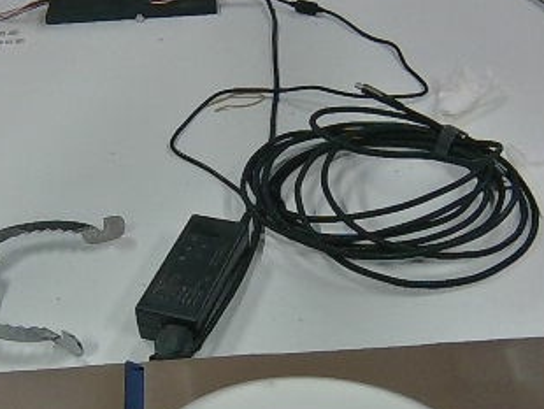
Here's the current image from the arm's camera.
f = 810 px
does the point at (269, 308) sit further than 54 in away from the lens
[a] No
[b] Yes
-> [a] No
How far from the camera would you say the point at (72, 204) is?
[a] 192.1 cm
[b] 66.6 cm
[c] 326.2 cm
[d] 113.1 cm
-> [b] 66.6 cm
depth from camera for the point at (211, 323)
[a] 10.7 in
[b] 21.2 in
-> [b] 21.2 in
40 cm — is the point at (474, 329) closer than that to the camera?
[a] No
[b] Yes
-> [a] No
